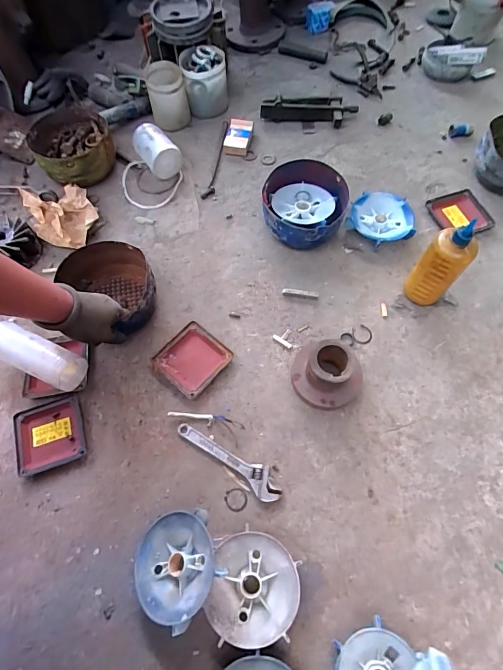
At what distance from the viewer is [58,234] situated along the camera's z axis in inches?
31.45

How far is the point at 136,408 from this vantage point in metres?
0.663

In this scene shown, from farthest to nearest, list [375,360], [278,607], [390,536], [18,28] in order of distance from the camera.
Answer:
[18,28] → [375,360] → [390,536] → [278,607]

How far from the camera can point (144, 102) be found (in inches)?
39.62

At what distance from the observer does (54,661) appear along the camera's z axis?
51.2 centimetres

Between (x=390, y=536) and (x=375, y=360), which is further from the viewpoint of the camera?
(x=375, y=360)

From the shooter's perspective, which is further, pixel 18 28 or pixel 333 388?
pixel 18 28

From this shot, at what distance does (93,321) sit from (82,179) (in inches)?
17.74

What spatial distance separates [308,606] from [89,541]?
1.099 ft

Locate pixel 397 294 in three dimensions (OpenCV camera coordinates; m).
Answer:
(0.289, -0.079, 0.747)

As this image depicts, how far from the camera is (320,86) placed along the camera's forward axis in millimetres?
1023

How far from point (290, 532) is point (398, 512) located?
0.549 ft

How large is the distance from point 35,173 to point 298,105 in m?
0.681

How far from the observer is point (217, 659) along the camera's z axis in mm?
502

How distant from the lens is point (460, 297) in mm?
742

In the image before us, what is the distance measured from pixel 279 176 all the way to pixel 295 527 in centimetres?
66.8

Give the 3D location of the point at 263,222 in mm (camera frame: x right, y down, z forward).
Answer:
(26, -247, 832)

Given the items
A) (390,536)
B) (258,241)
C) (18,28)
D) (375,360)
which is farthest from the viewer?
(18,28)

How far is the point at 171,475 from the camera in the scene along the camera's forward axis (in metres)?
0.612

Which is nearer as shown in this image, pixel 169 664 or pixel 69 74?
pixel 169 664

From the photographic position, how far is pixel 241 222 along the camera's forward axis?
2.770 feet

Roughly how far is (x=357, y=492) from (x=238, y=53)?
48.29 inches

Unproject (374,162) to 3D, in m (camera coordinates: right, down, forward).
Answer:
(0.295, -0.414, 0.906)
